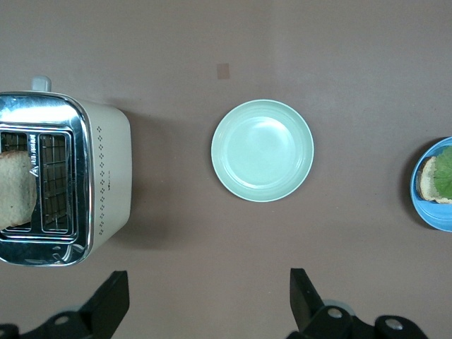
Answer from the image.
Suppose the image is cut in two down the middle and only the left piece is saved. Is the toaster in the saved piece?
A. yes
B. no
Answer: A
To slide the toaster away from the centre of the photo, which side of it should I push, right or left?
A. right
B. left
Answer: A
